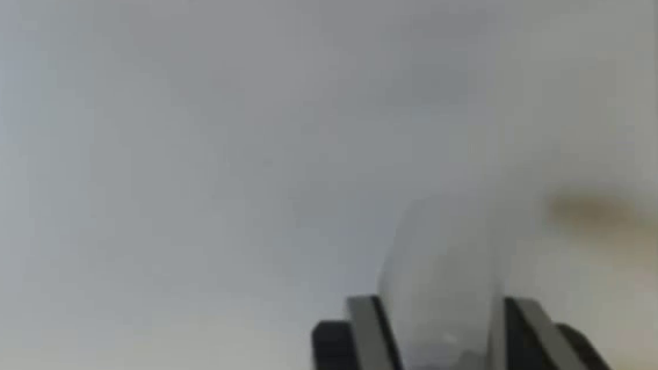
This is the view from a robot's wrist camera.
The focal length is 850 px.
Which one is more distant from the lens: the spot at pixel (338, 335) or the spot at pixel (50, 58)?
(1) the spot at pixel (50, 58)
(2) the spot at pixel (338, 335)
1
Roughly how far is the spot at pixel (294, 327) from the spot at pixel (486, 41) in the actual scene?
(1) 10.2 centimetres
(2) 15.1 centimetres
1
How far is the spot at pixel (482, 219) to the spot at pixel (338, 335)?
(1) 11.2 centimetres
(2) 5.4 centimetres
1
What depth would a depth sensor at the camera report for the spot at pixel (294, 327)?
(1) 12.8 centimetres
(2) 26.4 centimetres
2
